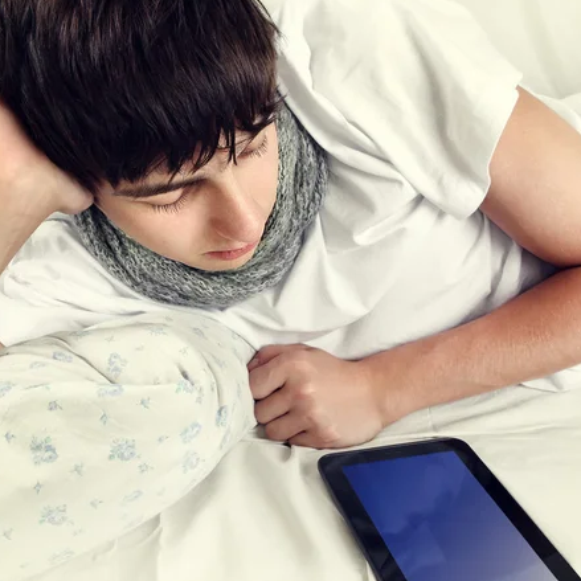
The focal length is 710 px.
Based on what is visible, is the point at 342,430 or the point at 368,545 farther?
the point at 342,430

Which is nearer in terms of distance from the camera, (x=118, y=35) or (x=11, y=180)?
(x=118, y=35)

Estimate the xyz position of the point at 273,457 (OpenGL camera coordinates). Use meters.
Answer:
(-0.02, -0.15, -0.64)

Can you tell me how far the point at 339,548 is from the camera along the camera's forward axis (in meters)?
0.53

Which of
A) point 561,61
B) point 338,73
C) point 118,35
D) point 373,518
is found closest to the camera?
point 118,35

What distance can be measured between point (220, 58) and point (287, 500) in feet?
1.12

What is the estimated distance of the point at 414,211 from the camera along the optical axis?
68 centimetres

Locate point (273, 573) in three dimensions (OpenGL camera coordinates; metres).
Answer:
(-0.01, -0.20, -0.50)

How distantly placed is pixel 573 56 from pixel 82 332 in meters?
0.81

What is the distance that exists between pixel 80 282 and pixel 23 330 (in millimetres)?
71

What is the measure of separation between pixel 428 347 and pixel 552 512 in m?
0.21

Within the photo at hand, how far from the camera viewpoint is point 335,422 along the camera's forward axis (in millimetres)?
654

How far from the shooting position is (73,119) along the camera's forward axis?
1.60 feet

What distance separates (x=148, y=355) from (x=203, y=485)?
124mm

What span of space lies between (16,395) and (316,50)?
405mm

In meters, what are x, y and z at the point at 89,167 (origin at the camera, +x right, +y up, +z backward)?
(-0.15, 0.09, -0.53)

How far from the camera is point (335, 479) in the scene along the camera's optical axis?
0.59 meters

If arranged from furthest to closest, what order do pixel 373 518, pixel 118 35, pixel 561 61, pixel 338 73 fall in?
1. pixel 561 61
2. pixel 338 73
3. pixel 373 518
4. pixel 118 35

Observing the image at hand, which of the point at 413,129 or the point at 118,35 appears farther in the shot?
the point at 413,129

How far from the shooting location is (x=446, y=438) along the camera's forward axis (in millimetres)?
637

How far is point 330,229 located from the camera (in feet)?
2.36

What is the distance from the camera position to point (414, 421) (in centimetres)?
70

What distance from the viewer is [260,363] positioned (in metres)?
0.73
